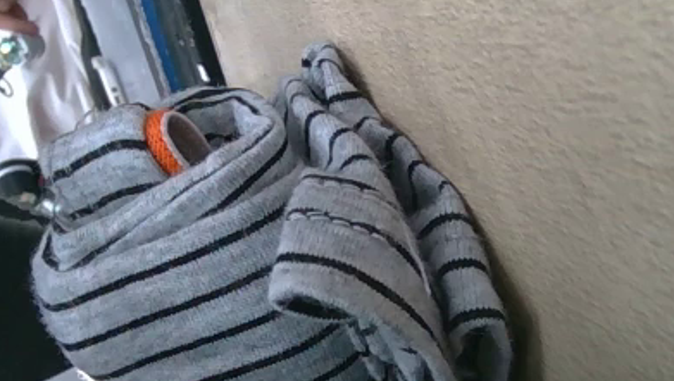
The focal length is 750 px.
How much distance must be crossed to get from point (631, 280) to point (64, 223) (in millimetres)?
80

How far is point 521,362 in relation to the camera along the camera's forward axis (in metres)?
0.09

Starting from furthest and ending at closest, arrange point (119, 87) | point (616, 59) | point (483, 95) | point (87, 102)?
1. point (87, 102)
2. point (119, 87)
3. point (483, 95)
4. point (616, 59)

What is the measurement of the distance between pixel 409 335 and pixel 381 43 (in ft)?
0.13

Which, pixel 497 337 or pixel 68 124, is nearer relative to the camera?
pixel 497 337

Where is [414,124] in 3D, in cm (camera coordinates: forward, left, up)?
(9.6, -1.0, 0.8)

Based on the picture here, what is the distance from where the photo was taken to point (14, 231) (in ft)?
0.51

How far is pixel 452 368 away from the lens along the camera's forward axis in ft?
0.28

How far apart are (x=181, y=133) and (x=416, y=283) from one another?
47 mm

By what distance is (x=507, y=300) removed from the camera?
3.50 inches

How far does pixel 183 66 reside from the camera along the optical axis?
25.8cm

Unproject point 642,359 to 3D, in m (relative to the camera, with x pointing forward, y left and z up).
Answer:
(0.066, -0.027, -0.015)

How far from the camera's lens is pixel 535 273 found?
79 mm

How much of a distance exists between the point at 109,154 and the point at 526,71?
0.07m

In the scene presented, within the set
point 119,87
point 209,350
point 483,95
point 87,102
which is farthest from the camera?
point 87,102

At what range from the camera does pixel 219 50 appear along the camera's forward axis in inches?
8.19

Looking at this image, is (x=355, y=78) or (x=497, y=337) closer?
(x=497, y=337)

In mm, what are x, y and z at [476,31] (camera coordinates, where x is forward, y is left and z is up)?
(73, -14, 15)

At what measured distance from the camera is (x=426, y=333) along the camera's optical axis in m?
0.08

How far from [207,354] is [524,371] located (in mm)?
41

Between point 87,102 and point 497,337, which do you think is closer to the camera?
point 497,337

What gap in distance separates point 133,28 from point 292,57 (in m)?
0.22

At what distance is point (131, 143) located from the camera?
0.11m
